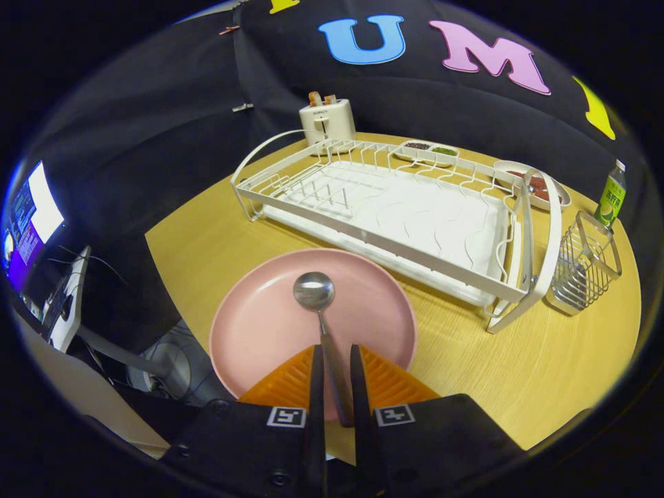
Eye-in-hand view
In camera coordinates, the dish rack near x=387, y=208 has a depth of 33.3 cm.
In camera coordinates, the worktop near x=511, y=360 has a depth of 13.3 cm.
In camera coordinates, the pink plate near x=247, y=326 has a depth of 21.0 cm.
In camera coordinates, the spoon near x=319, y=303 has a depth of 21.8 cm.
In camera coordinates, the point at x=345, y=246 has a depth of 27.8 cm.
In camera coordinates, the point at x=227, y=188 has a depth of 52.9 cm.
